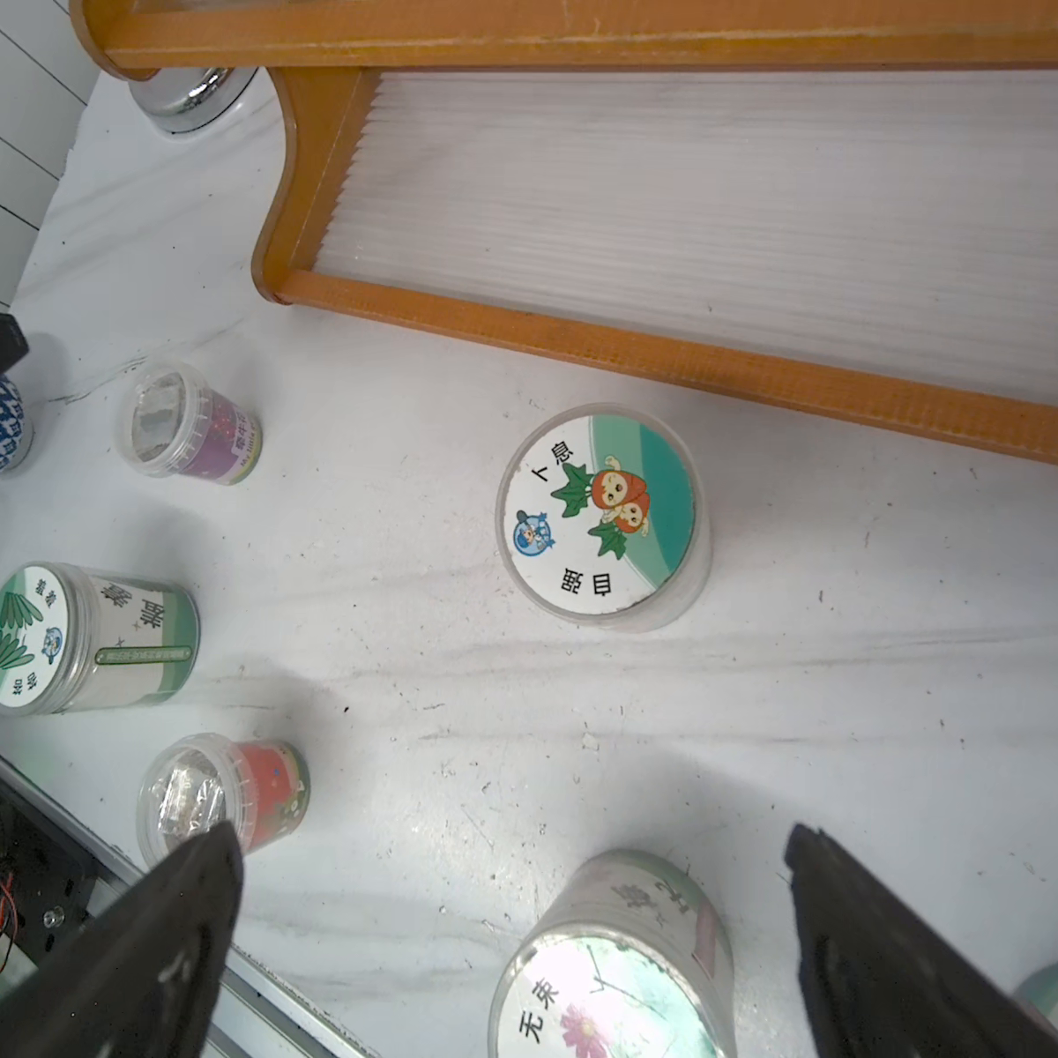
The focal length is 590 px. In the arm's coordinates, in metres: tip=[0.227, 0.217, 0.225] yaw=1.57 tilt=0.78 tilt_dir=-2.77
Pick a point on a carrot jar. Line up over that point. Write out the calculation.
Carrot jar: at (602, 517)
Going straight down, the gripper lands at: (661, 751)
Gap right in the image ≈ -0.008 m
Gap up in the image ≈ 0.087 m
Image right, in the arm's axes = (cos(yaw), sin(yaw)) = (cos(1.57), sin(1.57)) = (0.001, 1.000)
Image up, in the arm's axes = (-sin(yaw), cos(yaw)) = (-1.000, 0.001)
Move = gap right * image right + gap up * image up = -0.008 * (0.001, 1.000) + 0.087 * (-1.000, 0.001) = (-0.087, -0.008) m
Goal = tip + move = (0.227, 0.217) + (-0.087, -0.008) = (0.140, 0.209) m
Distance to move = sqrt((-0.087)^2 + (-0.008)^2) = 0.087 m
Already lined up (within 0.02 m)? 0.087 >= 0.02, so no
